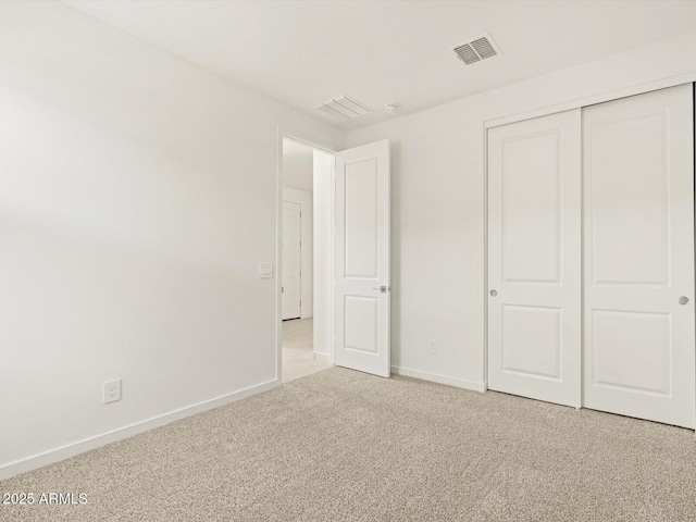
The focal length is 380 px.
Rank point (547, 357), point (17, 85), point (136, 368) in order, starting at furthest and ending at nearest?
point (547, 357)
point (136, 368)
point (17, 85)

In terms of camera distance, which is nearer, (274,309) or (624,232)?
(624,232)

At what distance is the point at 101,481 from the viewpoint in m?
1.88

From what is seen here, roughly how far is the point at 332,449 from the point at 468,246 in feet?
6.65

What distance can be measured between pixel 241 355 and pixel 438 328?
1.77m

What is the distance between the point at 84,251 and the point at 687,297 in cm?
376

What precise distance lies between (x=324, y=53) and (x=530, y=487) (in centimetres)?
288

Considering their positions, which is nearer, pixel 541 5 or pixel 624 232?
pixel 541 5

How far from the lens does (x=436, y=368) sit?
3.51 meters

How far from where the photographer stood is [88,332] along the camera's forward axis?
2.20m

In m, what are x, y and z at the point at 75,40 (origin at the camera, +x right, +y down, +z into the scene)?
(-1.57, -1.27, 2.16)

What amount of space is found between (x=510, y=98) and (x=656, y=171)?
1184 mm

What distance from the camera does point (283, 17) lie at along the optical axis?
7.38 ft

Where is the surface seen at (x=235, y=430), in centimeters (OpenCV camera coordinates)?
(-74, 111, 246)

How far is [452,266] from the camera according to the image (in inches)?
134

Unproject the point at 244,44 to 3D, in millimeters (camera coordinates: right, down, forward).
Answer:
(-695, -1451, 2512)

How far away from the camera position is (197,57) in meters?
2.66

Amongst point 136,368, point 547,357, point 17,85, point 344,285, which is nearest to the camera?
point 17,85

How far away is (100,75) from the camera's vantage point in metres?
2.26

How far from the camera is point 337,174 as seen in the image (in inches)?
159

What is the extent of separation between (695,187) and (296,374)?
11.3 feet

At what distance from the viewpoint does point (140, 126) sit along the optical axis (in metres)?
2.44

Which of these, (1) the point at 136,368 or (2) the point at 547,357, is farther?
(2) the point at 547,357
